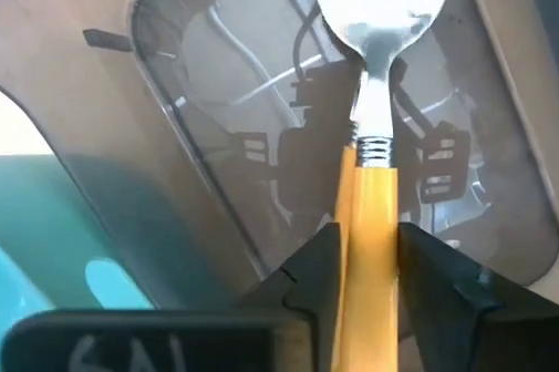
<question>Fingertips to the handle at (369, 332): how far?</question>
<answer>Around 0.027 m</answer>
